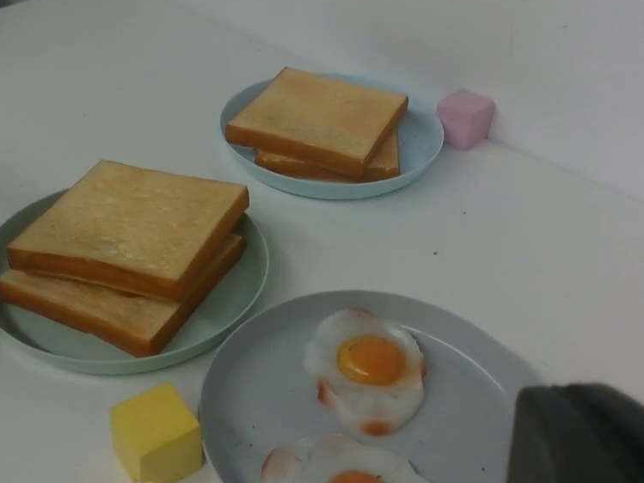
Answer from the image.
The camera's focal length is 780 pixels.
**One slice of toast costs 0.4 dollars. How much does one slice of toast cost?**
One slice of toast costs 0.4 dollars.

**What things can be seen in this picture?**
Toast slices, fried eggs, plates, cubes and part of a dark object

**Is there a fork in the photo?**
No, there isn't.

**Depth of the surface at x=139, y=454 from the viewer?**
Seen from the camera, the surface at x=139, y=454 lies at a depth of 36.4 cm.

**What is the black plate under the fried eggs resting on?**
The plate is grey, not black; it's on a white surface.

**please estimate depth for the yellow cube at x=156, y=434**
The yellow cube at x=156, y=434 has a depth from the camera of 37.2 cm.

